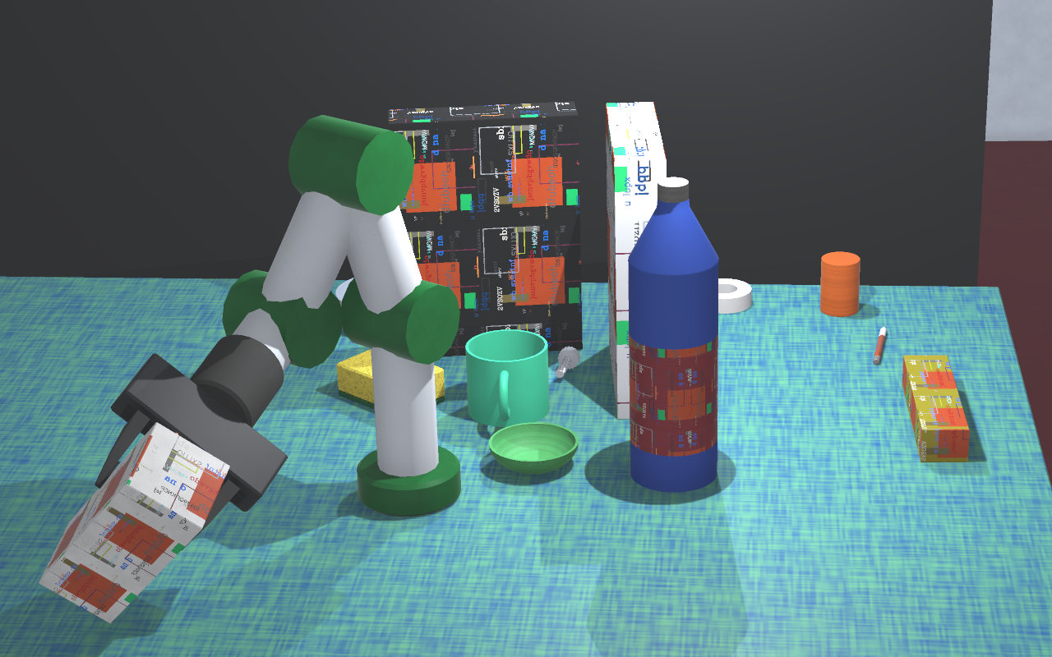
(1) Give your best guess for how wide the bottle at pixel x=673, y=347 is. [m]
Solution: I'd estimate 0.09 m.
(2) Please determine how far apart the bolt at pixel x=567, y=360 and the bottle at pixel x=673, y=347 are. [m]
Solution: roughly 0.34 m
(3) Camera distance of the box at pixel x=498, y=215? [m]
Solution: That's 2.46 m.
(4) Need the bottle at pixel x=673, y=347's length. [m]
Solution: I'd say 0.32 m.
